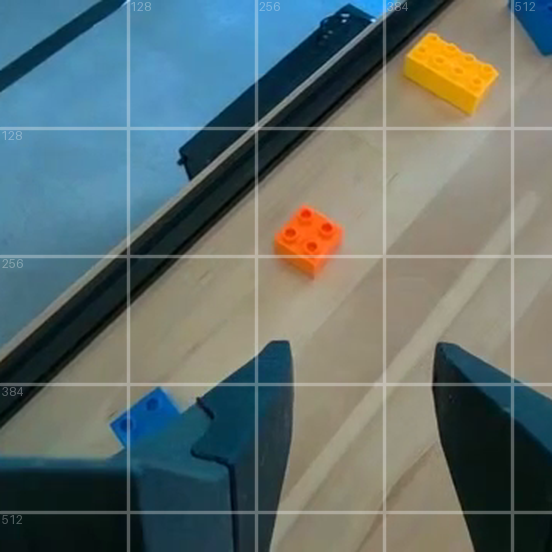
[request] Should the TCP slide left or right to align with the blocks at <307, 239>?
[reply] Left!
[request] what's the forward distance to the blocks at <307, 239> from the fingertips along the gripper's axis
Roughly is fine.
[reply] I'd say 0.21 m.
